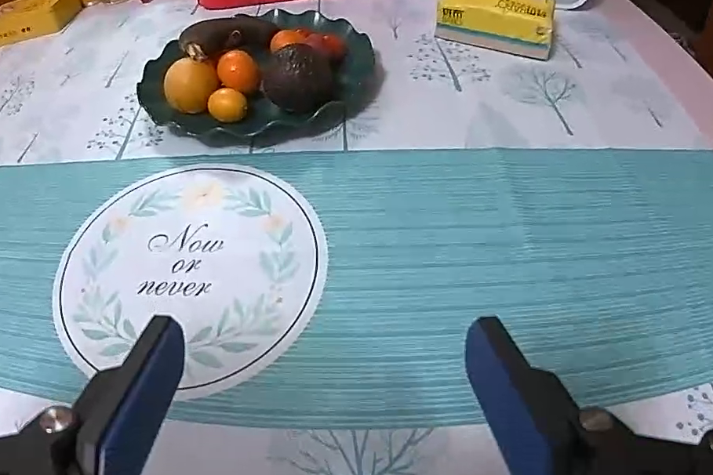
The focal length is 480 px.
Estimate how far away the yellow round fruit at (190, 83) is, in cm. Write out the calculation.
Real span ≈ 4.9 cm
Endpoints: (184, 112), (196, 61)
Span in pixels = √((196 - 184)² + (112 - 61)²) = 52 px
Depth = focal length · real span / span in pixels = 480 · 4.9 / 52 = 45.2 cm
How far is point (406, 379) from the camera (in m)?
0.26
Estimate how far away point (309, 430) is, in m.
0.24
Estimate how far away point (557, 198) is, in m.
0.34
